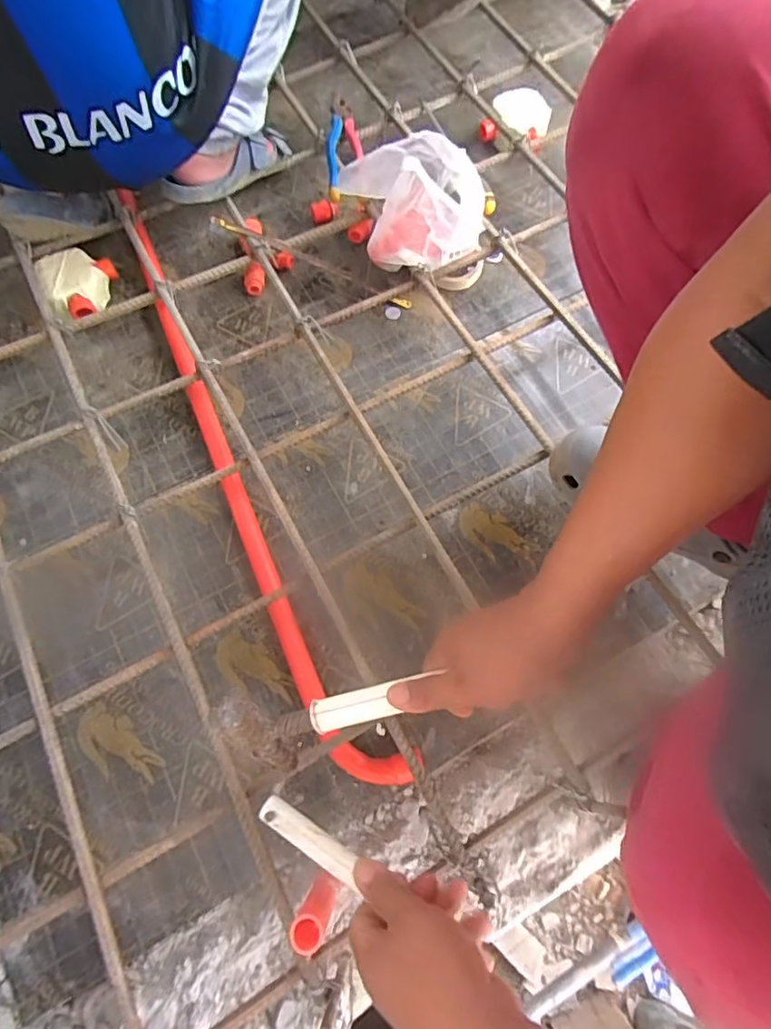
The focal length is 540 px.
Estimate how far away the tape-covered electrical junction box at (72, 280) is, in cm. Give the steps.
Edges: (44, 293), (116, 270)
Physical span ≈ 11.1 cm
Apparent span = √((116 − 44)² + (293 − 270)²) = 76 px
Depth = focal length × physical span / apparent span = 540 × 11.1 / 76 = 78.9 cm
